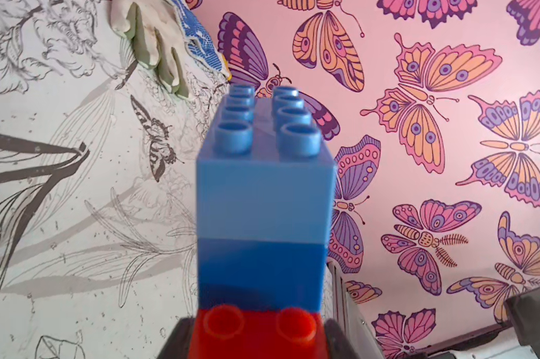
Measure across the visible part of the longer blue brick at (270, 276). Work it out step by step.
Physical span ≈ 3.1 cm
Edges: (198, 273), (323, 279)
Span in pixels = √((323 - 198)² + (279 - 273)²) = 125 px
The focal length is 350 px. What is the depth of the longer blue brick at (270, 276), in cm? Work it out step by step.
Depth = focal length · physical span / span in pixels = 350 · 3.1 / 125 = 8.7 cm
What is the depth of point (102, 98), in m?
0.318
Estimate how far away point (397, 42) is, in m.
0.673
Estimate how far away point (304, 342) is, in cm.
7.9
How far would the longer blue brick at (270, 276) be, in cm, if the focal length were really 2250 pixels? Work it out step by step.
Depth = focal length · physical span / span in pixels = 2250 · 3.1 / 125 = 55.8 cm
